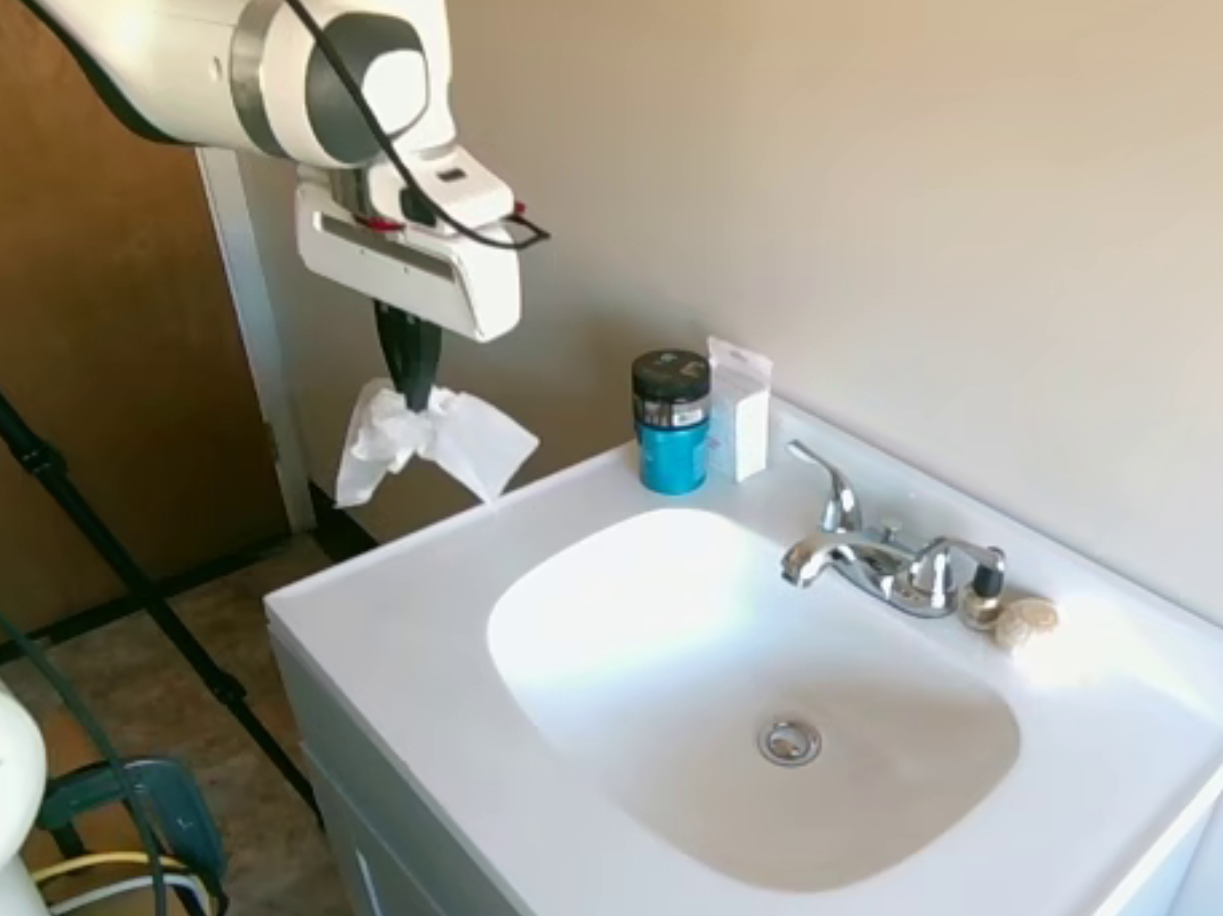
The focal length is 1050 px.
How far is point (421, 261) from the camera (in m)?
0.753
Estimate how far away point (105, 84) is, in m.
0.604
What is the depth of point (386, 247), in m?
0.767
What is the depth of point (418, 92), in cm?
65.2
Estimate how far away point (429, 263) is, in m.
0.749
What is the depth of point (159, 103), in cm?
60.8
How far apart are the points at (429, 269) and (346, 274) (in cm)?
9.6
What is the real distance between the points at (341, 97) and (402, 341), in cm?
24.5
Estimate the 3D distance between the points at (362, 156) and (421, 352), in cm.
20.6
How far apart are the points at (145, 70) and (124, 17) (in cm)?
2.8
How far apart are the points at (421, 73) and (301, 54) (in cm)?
8.4
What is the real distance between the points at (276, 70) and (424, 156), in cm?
13.5
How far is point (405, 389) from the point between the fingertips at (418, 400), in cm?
1.8
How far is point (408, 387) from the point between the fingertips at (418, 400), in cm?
2.2
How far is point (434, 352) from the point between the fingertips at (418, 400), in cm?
5.0
